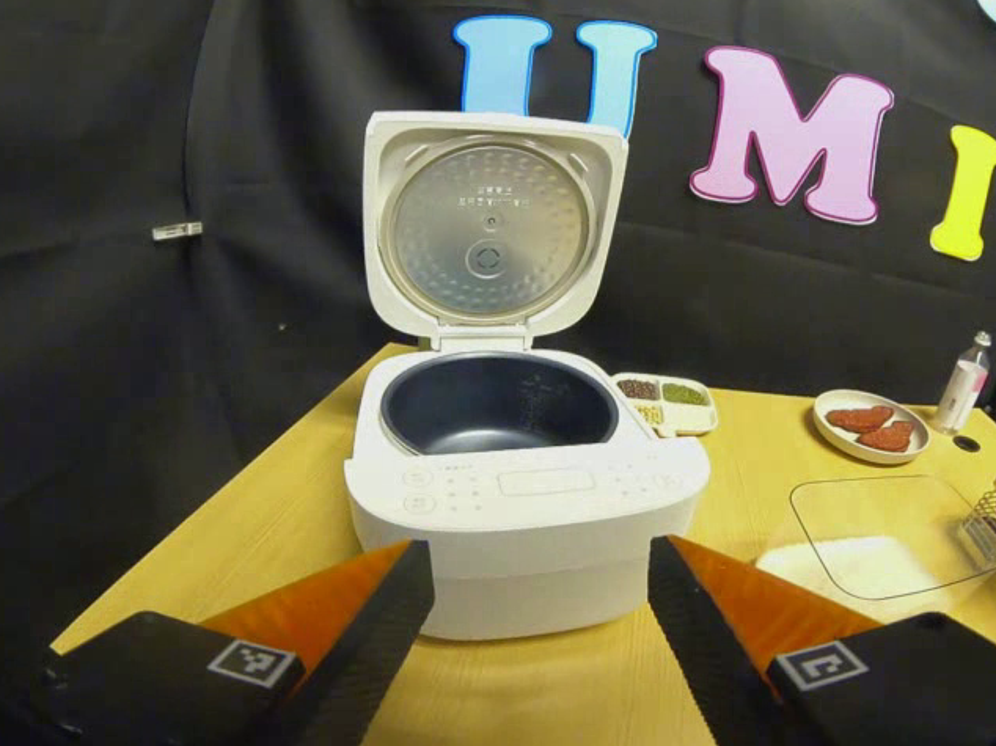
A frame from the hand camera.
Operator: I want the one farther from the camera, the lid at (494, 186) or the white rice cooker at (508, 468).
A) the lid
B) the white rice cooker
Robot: A
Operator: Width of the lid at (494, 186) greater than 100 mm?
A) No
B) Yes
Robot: B
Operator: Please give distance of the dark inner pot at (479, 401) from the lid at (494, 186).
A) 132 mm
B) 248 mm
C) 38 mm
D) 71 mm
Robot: B
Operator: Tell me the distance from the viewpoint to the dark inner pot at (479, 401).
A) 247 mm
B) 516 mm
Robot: B
